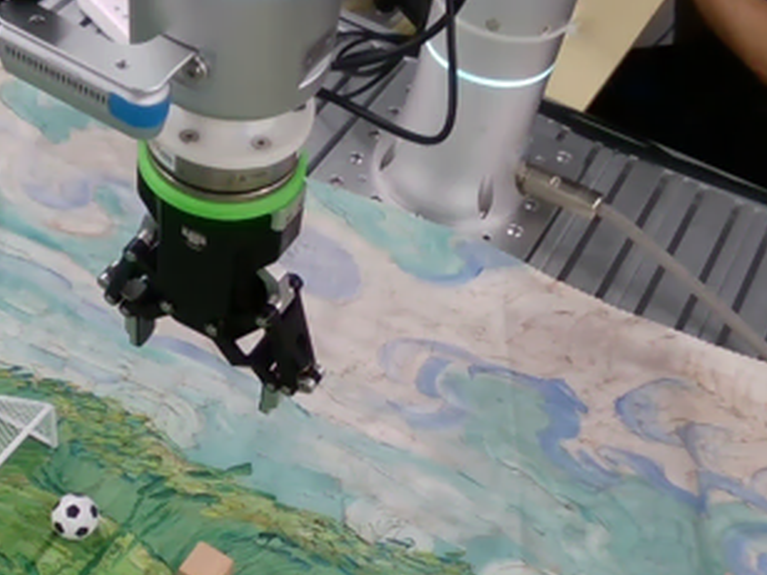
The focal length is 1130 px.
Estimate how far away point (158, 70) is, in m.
0.516
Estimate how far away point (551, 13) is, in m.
0.972
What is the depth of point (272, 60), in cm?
49.9
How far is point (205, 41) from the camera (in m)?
0.489
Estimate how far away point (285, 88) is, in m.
0.516
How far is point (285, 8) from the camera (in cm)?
48.5
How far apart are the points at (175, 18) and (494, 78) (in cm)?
59.5
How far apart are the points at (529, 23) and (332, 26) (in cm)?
51.9
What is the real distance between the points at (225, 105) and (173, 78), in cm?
2.6
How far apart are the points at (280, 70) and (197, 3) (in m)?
0.049
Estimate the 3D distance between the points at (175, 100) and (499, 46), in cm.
55.4
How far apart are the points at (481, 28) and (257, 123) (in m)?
0.529
